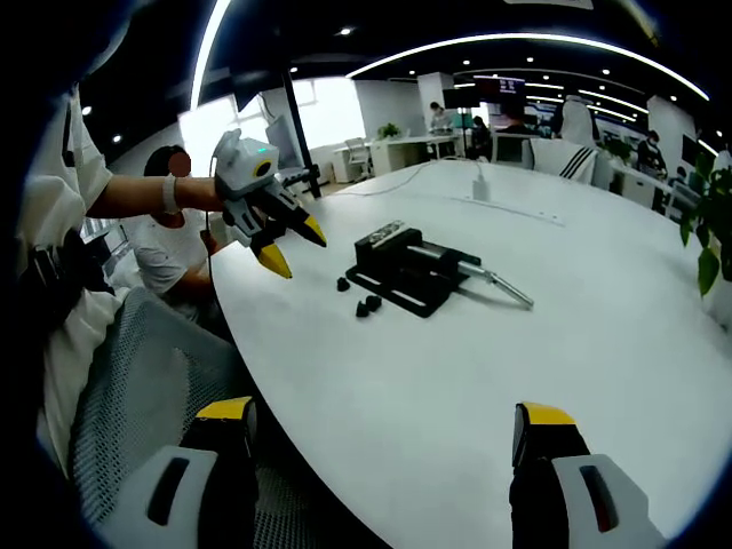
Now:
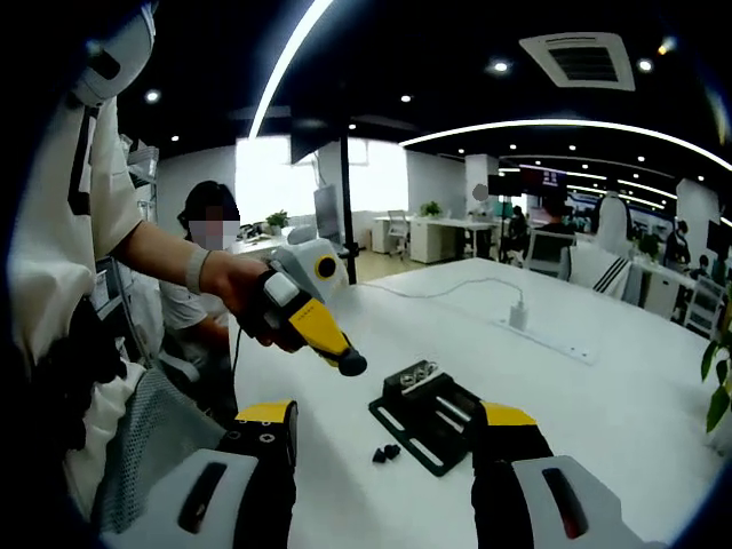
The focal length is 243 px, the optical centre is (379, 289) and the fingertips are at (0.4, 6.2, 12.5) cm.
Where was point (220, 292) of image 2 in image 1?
[195, 202]
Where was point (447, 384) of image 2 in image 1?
[416, 237]
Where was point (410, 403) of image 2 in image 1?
[382, 254]
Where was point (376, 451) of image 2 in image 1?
[358, 305]
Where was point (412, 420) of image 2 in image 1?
[388, 272]
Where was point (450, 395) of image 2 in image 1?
[420, 244]
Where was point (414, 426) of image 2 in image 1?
[391, 278]
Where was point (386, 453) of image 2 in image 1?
[367, 306]
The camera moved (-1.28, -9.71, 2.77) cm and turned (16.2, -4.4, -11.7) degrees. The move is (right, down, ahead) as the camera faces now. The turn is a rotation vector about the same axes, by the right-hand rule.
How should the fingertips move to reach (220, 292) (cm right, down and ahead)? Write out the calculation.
Same point in image 1: (195, 202)
Lens distortion: too large to triangulate
Depth ≈ 24.9 cm
Right of the camera ≈ -19.2 cm
Down from the camera ≈ 0.3 cm
From the fingertips = (right, down, depth) − fingertips = (-19.2, 0.3, 24.9) − (0.4, 6.2, 12.5) = (-19.6, -5.9, 12.4) cm
Would the fingertips close on that exact spot? no
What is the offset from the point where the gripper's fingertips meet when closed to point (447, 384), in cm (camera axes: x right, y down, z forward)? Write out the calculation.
Same point in image 1: (416, 237)
Lens distortion: too large to triangulate
Depth ≈ 31.1 cm
Right of the camera ≈ 9.5 cm
Down from the camera ≈ 13.2 cm
From the fingertips = (right, down, depth) − fingertips = (9.5, 13.2, 31.1) − (0.4, 6.2, 12.5) = (9.1, 7.0, 18.6) cm
Would the fingertips close on that exact spot? no
